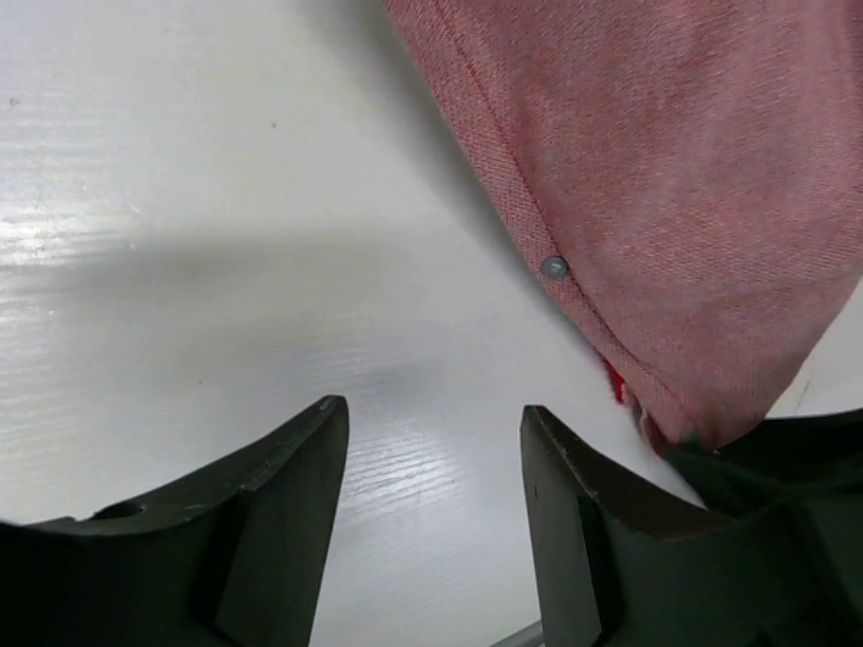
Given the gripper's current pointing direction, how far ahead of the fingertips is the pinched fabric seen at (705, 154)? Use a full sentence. The fingertips would draw level with the pinched fabric seen at (705, 154) after a forward move of 0.101 m.
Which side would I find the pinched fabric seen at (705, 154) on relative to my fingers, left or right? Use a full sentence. Measured against the claw, the pinched fabric seen at (705, 154) lies right.
